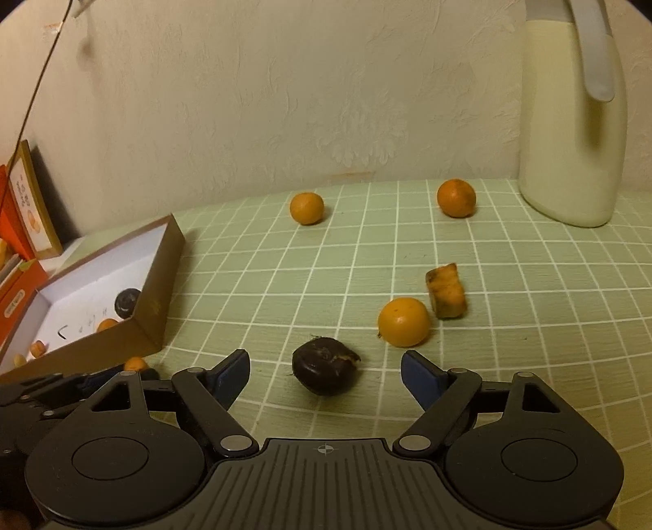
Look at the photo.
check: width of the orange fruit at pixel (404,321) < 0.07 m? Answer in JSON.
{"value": true}
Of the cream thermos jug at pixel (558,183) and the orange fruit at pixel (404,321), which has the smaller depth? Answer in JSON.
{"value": "orange fruit"}
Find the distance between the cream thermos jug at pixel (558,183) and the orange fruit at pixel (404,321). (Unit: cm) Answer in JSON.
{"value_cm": 23.1}
